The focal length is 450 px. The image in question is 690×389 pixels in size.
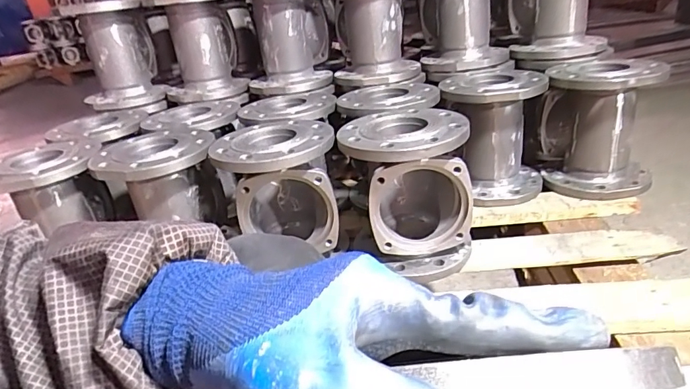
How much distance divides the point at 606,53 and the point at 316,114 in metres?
0.57

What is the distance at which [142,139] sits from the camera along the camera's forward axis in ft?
2.62

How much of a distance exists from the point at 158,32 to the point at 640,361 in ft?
4.05

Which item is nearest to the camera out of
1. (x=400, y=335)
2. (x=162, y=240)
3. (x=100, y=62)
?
(x=400, y=335)

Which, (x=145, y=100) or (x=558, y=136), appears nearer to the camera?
(x=558, y=136)

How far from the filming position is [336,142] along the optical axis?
2.201 ft

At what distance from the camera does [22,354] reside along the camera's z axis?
209 millimetres

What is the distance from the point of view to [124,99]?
1.00 metres

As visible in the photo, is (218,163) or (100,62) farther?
(100,62)

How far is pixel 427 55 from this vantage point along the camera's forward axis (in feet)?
3.52

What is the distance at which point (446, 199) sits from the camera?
756mm

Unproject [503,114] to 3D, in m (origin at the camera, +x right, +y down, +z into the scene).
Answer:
(0.283, -0.142, 0.808)

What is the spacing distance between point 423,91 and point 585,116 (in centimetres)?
29.9

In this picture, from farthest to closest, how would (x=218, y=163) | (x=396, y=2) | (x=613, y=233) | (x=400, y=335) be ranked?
(x=396, y=2), (x=613, y=233), (x=218, y=163), (x=400, y=335)

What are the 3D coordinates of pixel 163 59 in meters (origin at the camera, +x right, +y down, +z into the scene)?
(-0.466, -0.345, 1.161)

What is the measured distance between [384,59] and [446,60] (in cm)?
13.5

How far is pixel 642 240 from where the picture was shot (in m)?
0.70

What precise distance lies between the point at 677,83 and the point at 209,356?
1.91 m

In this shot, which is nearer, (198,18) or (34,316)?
(34,316)

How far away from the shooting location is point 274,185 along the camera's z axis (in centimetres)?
79.5

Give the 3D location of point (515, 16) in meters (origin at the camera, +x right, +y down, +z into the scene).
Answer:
(0.398, -0.415, 1.054)

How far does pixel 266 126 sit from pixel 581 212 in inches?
22.86

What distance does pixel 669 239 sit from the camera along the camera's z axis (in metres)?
0.68
